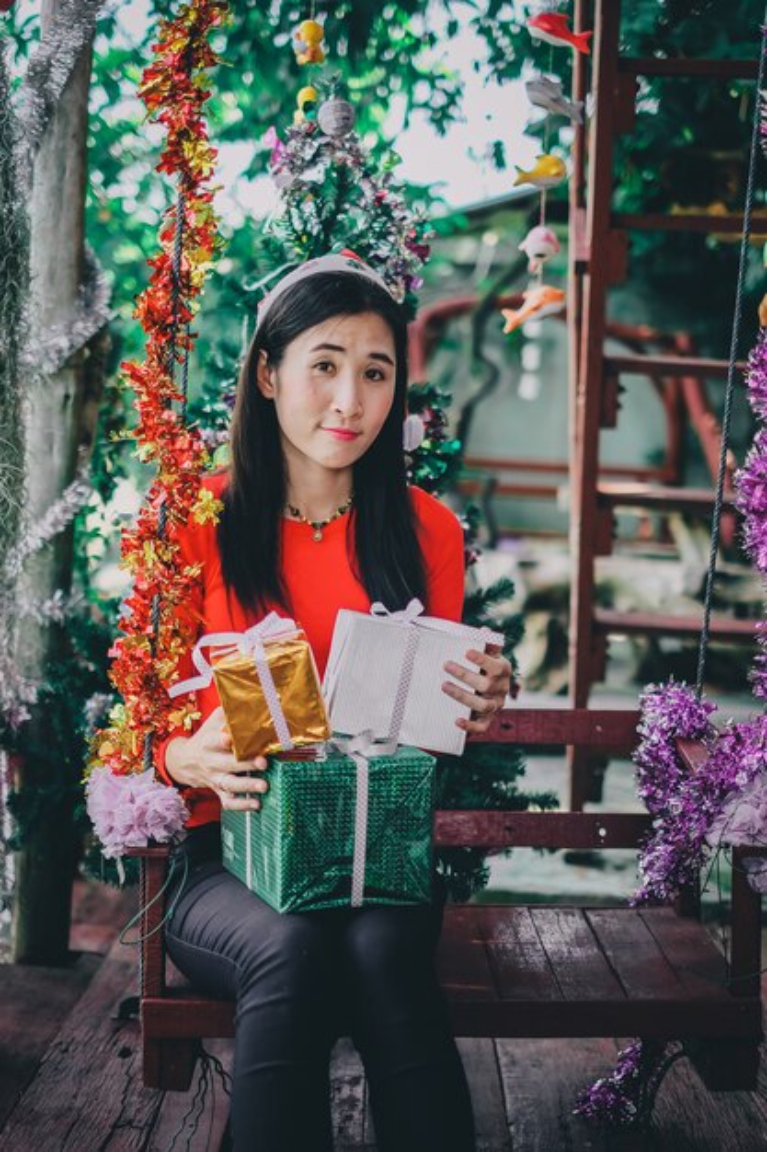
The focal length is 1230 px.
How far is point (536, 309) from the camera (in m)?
3.684
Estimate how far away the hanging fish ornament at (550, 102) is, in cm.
329.9
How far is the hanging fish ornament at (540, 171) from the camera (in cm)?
349.6
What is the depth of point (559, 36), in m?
3.252
